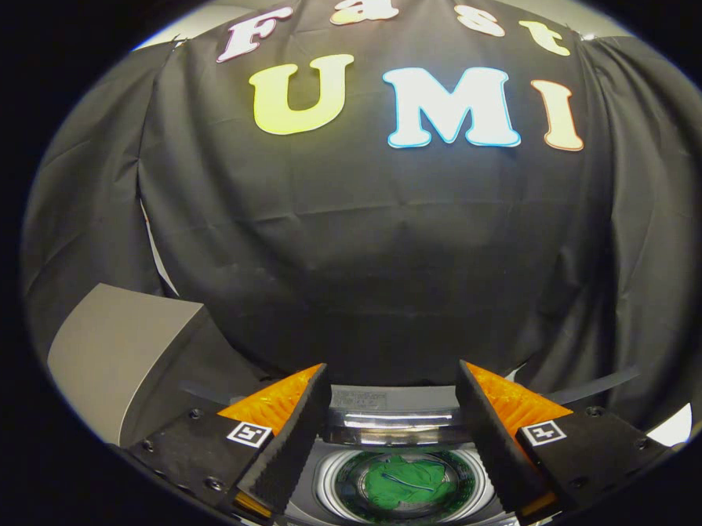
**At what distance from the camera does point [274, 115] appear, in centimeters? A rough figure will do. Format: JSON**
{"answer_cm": 61}

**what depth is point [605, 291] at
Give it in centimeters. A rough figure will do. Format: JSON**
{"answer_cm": 49}

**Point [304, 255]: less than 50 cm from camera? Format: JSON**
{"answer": false}

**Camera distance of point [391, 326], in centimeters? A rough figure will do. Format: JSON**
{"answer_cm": 84}

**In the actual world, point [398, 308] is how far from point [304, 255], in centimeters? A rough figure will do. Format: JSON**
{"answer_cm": 35}

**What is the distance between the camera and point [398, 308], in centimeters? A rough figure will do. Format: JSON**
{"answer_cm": 80}

